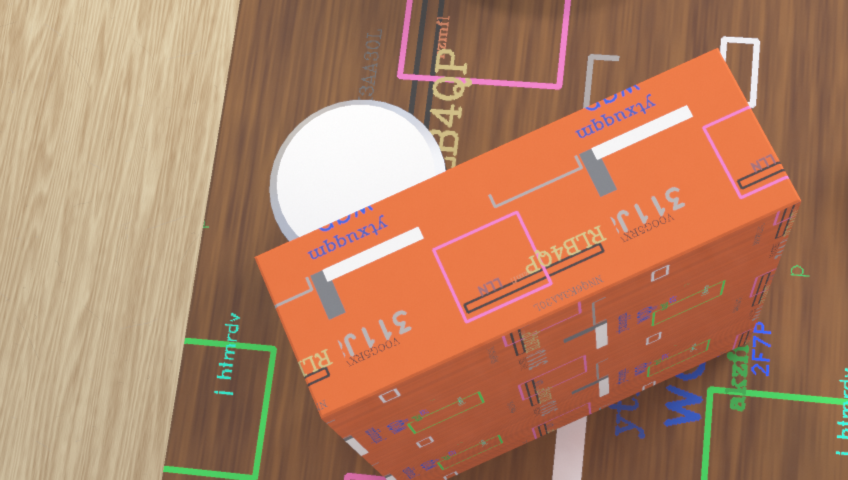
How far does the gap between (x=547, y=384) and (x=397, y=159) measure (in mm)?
112

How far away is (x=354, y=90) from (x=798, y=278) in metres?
0.233

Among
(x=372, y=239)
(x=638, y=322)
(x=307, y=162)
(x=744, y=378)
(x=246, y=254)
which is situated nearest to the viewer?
(x=372, y=239)

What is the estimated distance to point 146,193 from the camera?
144.5 centimetres

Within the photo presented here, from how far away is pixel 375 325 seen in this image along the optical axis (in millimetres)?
511

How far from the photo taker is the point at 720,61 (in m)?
0.522

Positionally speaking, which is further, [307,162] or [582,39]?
[582,39]

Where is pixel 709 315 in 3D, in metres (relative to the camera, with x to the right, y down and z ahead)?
(0.113, 0.030, 0.614)

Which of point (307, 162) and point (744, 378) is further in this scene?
point (744, 378)

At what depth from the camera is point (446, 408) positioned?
1.868 ft

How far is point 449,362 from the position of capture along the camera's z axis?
1.665 feet

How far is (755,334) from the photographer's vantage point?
70.9cm

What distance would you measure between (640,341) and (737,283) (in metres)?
0.047

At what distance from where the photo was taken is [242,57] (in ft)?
2.558

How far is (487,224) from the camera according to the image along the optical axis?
20.31 inches

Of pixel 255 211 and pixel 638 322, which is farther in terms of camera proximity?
pixel 255 211

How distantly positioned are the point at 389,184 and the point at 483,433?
111mm

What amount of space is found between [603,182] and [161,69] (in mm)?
1023

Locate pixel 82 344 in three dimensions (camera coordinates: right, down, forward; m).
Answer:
(-0.311, 0.095, 1.410)

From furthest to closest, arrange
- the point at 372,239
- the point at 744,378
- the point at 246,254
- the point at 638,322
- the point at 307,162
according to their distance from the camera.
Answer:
1. the point at 246,254
2. the point at 744,378
3. the point at 307,162
4. the point at 638,322
5. the point at 372,239

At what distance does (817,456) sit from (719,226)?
225 millimetres

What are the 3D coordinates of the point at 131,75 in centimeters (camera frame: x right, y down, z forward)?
(-28.0, -15.7, 148.1)

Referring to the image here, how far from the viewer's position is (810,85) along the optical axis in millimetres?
740
